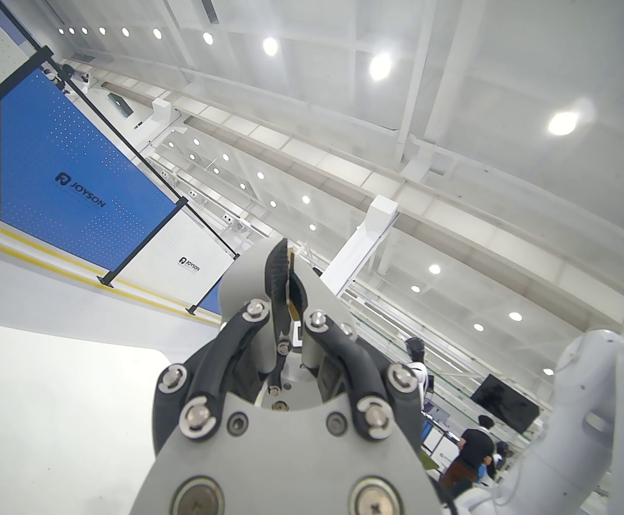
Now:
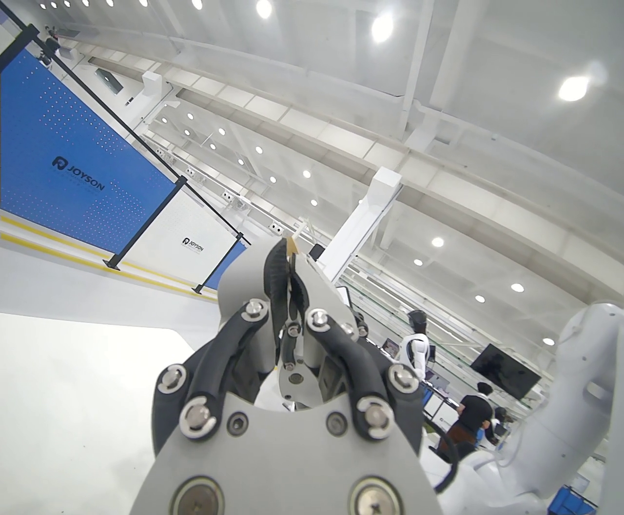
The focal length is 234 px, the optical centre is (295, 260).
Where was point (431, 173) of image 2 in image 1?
[427, 202]
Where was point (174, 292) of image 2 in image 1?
[167, 312]
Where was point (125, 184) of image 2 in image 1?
[126, 202]
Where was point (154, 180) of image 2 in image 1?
[156, 199]
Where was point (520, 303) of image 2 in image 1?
[519, 332]
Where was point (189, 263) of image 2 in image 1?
[184, 283]
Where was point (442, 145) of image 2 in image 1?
[437, 175]
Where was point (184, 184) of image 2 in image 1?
[185, 205]
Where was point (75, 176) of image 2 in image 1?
[77, 192]
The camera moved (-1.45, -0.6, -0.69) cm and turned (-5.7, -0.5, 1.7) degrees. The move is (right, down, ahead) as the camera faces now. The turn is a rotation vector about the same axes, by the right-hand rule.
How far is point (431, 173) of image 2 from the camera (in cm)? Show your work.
Same point in image 1: (427, 202)
Lens distortion: small
Without the rotation = (427, 202) rotated by (5.7, 0.5, -1.7) degrees = (432, 172)
Shift in x = 432 - 431 = 1 px, too small to triangulate
Depth by eye: about 582.3 cm
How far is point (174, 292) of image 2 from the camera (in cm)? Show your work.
Same point in image 1: (167, 312)
Lens distortion: small
Without the rotation = (167, 312) rotated by (5.7, 0.5, -1.7) degrees = (173, 291)
Shift in x = 173 - 174 = -1 px, too small to triangulate
Depth by eye: about 278.2 cm
